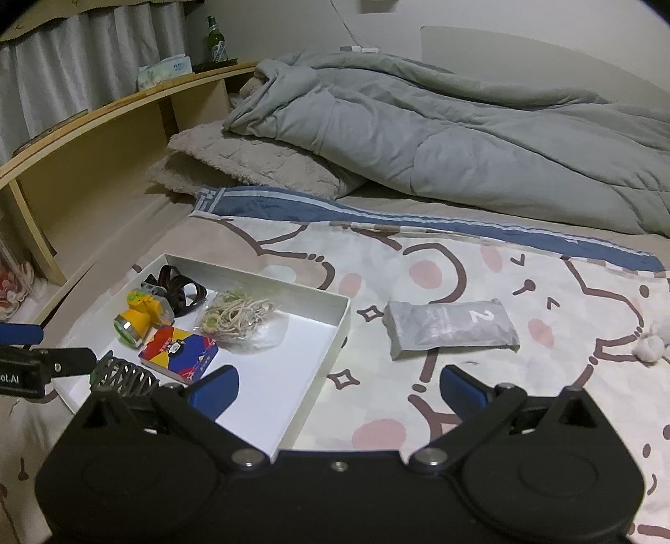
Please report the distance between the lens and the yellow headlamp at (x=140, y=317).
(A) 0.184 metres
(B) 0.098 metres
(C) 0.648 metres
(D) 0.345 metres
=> D
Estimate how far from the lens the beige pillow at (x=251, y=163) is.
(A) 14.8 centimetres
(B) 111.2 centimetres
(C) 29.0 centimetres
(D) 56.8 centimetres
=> D
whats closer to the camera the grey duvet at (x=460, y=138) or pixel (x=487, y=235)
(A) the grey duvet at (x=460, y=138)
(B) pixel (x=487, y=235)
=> B
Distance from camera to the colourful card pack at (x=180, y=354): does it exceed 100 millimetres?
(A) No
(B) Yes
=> B
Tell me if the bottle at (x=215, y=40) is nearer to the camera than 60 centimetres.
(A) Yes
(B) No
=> B
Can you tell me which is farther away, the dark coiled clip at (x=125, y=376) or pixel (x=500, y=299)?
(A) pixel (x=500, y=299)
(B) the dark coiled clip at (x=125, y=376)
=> A
